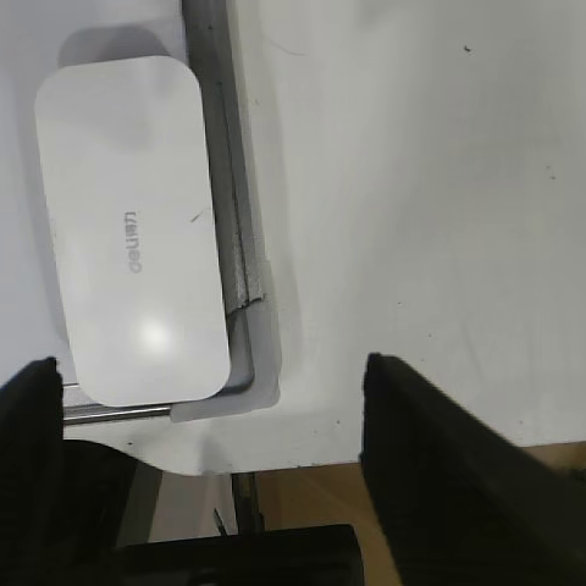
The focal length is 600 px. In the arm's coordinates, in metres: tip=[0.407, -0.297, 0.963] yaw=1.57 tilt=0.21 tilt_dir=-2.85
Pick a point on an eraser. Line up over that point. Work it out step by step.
Eraser: at (133, 278)
Spot straight below the gripper: (221, 276)
Offset right in the picture: about -0.033 m
Offset up in the picture: about -0.001 m
Picture right, in the arm's axes = (cos(yaw), sin(yaw)) = (cos(1.57), sin(1.57)) = (0.001, 1.000)
Picture up, in the arm's axes = (-sin(yaw), cos(yaw)) = (-1.000, 0.001)
Move = offset right * picture right + offset up * picture up = -0.033 * (0.001, 1.000) + (-0.001) * (-1.000, 0.001) = (0.001, -0.033) m
Goal = tip + move = (0.407, -0.297) + (0.001, -0.033) = (0.408, -0.330) m
Length of the move = sqrt(0.001^2 + (-0.033)^2) = 0.033 m
Already lined up (within 0.02 m)? 0.033 >= 0.02, so no
